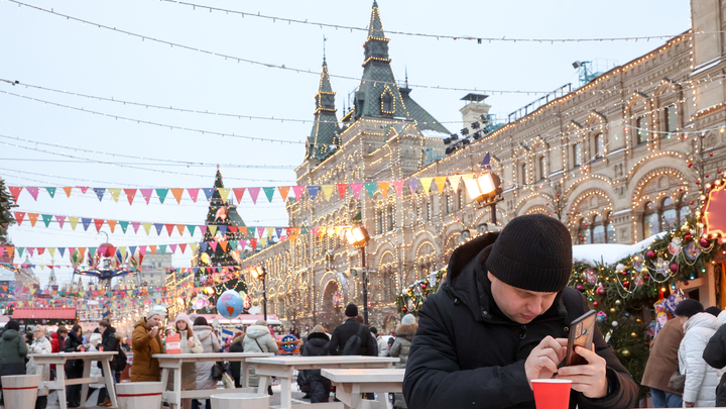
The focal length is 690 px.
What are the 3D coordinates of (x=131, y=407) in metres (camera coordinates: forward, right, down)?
(7.14, -2.39, 2.10)

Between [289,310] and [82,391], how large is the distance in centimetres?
4449

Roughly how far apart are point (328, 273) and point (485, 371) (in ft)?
154

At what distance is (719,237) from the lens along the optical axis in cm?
883

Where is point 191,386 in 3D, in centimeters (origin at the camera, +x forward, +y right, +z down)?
(1028, -256, 270)

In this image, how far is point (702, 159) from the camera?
1845 cm

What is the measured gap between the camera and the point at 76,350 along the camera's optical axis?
547 inches

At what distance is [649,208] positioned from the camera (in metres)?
21.9

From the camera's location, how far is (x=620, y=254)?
10.6 meters

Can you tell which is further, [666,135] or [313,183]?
[313,183]

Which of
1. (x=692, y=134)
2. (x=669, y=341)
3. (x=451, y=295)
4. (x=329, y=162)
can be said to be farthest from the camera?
(x=329, y=162)

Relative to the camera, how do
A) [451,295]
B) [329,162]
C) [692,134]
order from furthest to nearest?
[329,162] → [692,134] → [451,295]

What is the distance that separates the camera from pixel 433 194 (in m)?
35.6

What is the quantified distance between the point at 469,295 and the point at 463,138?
113 feet

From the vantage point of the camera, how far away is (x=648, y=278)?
980cm

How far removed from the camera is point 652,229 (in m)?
21.9

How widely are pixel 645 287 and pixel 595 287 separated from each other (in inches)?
31.5

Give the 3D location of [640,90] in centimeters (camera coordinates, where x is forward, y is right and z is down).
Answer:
(2183, 878, -360)

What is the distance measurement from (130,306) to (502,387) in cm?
7313

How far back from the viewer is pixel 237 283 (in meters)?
56.0

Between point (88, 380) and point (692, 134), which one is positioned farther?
point (692, 134)

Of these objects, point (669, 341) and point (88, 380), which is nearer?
point (669, 341)

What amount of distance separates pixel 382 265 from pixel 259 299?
2923 cm
